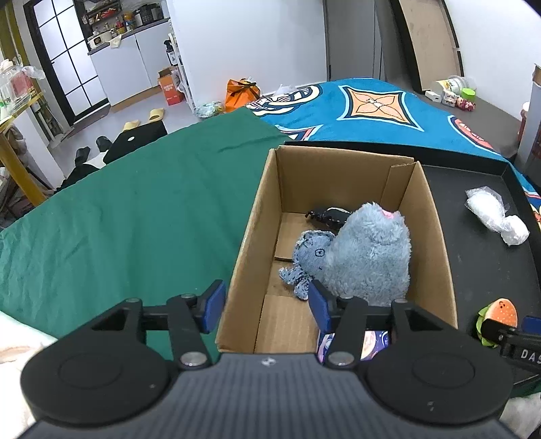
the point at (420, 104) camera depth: 17.6 in
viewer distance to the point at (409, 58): 20.9 in
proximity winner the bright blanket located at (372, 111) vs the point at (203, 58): the bright blanket located at (372, 111)
